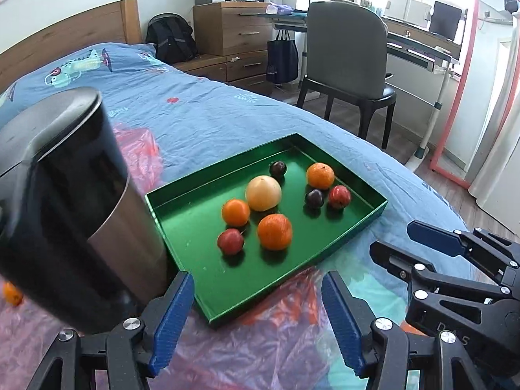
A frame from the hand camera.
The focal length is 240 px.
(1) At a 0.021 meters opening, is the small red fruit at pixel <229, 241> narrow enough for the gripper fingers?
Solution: No
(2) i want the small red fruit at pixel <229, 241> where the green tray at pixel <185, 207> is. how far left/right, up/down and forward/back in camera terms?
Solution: 0.076 meters left, then 0.043 meters up, then 0.072 meters forward
